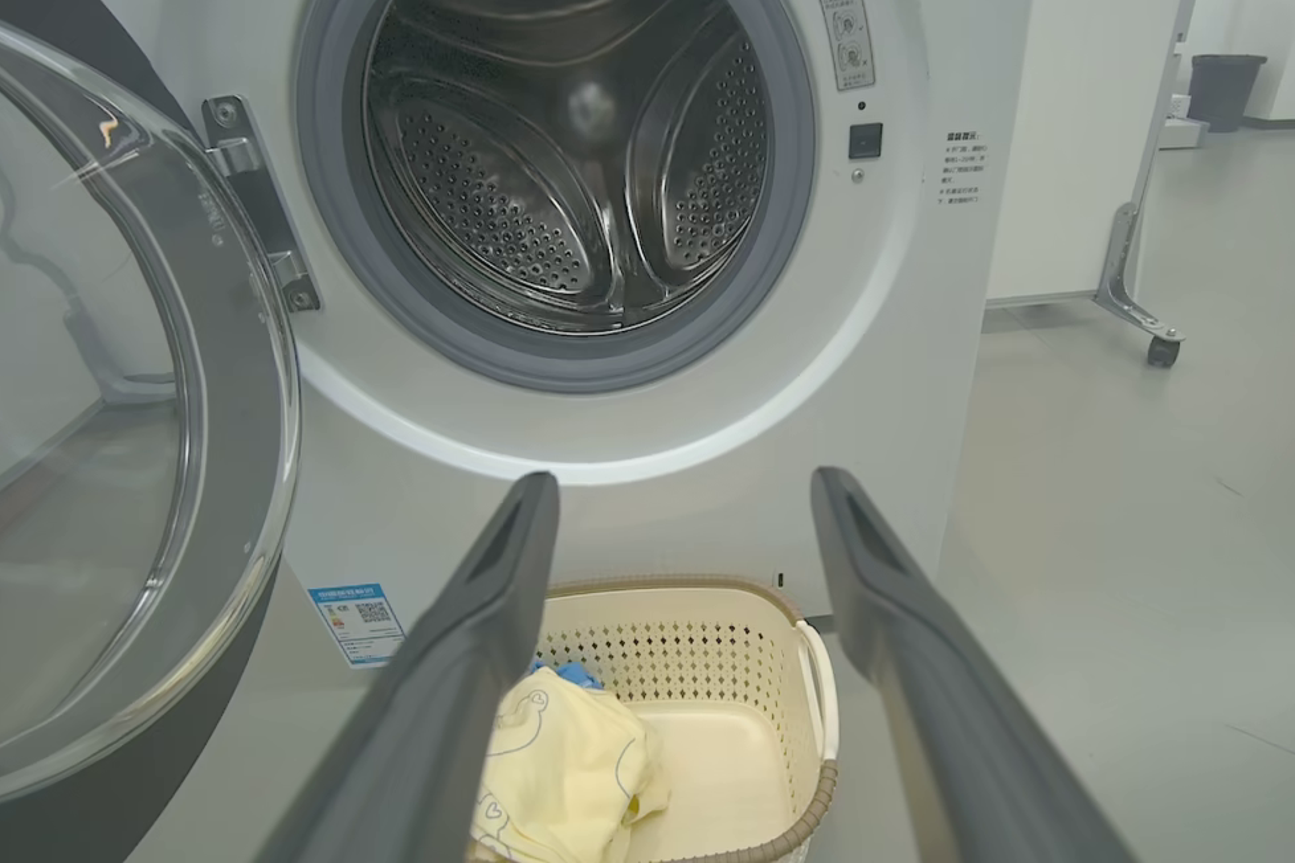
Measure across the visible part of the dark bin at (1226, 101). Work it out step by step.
Physical size ≈ 28.5 cm
Endpoints: (1225, 131), (1229, 54)
Apparent size = √((1229 - 1225)² + (131 - 54)²) = 77 px
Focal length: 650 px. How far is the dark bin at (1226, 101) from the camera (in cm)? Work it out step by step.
Distance from the camera = focal length · physical size / apparent size = 650 · 28.5 / 77 = 240.6 cm
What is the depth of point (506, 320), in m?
0.499
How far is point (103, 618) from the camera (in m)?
0.283
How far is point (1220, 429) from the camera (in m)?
0.896
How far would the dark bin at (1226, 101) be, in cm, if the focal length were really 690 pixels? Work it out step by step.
Distance from the camera = focal length · physical size / apparent size = 690 · 28.5 / 77 = 255.4 cm
